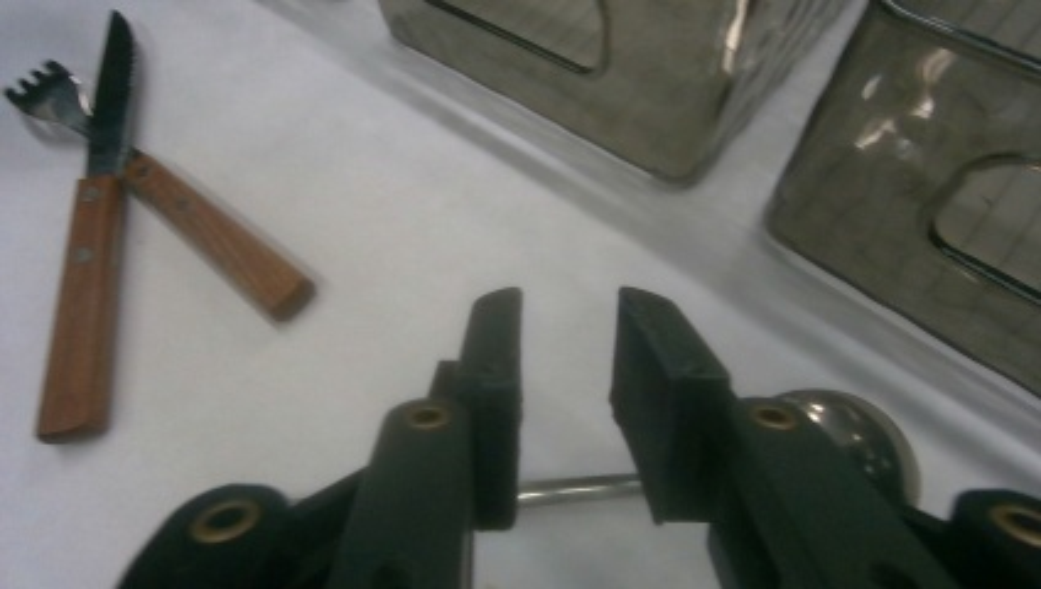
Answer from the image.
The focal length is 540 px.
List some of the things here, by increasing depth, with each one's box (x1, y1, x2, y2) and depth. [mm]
- metal mesh basket: [768, 0, 1041, 395]; 114 mm
- metal ladle: [518, 390, 921, 508]; 134 mm
- metal mesh basket: [381, 0, 845, 182]; 144 mm
- wooden handled knife: [37, 12, 135, 442]; 159 mm

